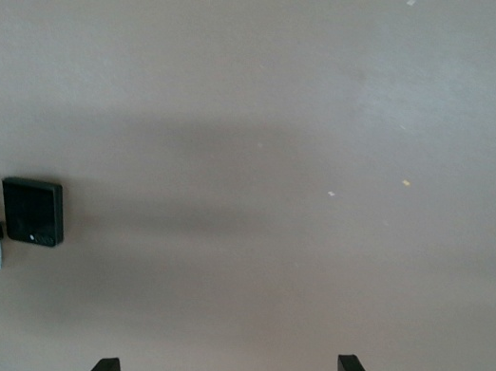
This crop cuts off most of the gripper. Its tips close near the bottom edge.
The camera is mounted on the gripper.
whats the distance to the small black phone from the gripper fingers
Use cm. Just the number. 41
